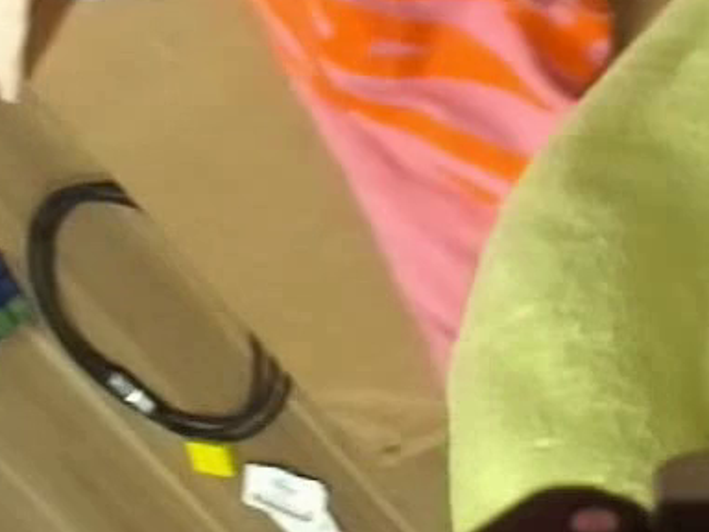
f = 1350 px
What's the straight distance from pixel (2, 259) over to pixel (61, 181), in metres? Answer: Around 0.107 metres
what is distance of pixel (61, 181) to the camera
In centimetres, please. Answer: Around 98.9 centimetres
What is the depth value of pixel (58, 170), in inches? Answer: Around 38.7 inches
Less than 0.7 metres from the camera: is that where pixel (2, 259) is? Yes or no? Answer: No
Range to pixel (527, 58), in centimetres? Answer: Around 38.0 centimetres
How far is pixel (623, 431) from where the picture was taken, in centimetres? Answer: Around 17.2 centimetres
